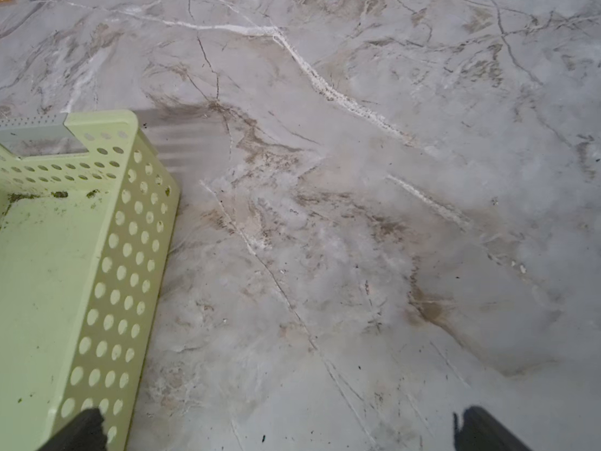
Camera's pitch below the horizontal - 64 degrees
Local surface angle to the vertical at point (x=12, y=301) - 89 degrees
